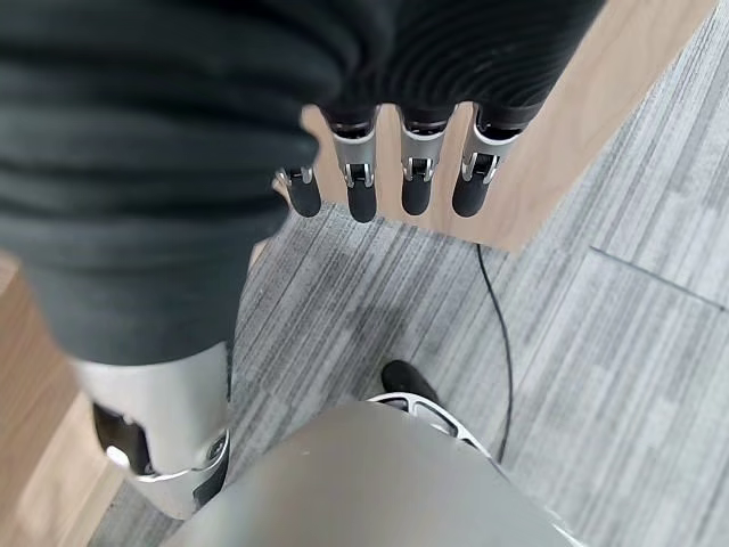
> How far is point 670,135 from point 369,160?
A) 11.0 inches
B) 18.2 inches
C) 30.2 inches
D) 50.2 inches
C
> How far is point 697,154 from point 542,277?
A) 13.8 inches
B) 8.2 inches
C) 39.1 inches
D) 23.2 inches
A
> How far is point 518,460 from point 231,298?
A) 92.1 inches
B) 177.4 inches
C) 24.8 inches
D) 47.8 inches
C
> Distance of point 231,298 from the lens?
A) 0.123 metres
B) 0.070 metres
B
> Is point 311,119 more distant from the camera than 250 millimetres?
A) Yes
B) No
A
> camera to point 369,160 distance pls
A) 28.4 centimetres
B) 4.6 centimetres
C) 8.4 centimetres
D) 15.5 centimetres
D
